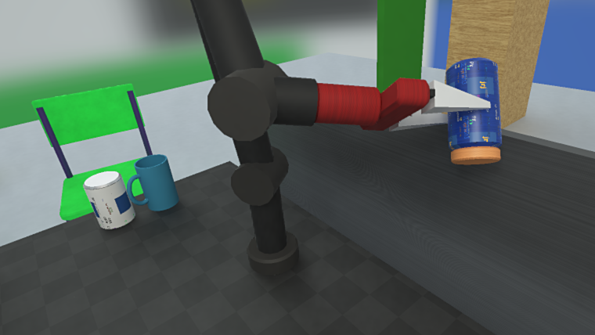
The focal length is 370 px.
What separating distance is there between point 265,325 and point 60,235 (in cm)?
54.7

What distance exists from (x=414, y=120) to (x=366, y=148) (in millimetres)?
254

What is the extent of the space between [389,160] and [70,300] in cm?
61.5

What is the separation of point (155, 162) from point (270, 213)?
0.417 meters

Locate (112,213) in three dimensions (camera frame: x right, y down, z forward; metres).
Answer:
(-0.393, 0.098, 0.797)

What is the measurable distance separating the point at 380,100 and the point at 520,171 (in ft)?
0.790

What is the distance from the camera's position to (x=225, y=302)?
598 mm

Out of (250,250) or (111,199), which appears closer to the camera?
(250,250)

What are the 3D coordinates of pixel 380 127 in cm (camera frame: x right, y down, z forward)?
(11.1, -5.3, 48.3)

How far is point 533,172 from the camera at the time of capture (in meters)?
0.479

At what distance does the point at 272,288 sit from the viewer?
2.017 ft

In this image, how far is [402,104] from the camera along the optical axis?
380 mm

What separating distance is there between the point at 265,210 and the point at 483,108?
13.85 inches

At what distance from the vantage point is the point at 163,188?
849 millimetres

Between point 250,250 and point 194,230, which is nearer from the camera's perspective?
point 250,250

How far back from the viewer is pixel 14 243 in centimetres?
80.7

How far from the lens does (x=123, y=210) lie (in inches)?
31.91

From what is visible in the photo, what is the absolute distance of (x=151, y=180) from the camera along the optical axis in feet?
2.726

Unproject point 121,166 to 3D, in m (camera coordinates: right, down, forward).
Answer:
(-0.902, -0.006, 1.925)

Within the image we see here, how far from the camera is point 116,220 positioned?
80.6cm
